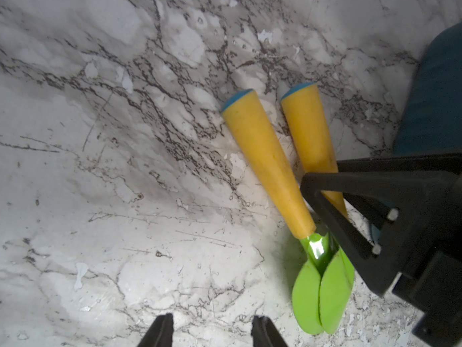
Determine whether the blades at [321, 297] is positioned to the right of the gripper in the frame.
Answer: Yep.
Vertical misalignment, gripper frame, to the dark teal tray at [449, 100]: how much and which way, in inches? Tell me briefly.
Answer: You need 2.9 in up.
Distance from the jaw tips to the dark teal tray at [449, 100] along the approach axis, in inches? Tell me briefly.
Answer: Approx. 5.3 in.
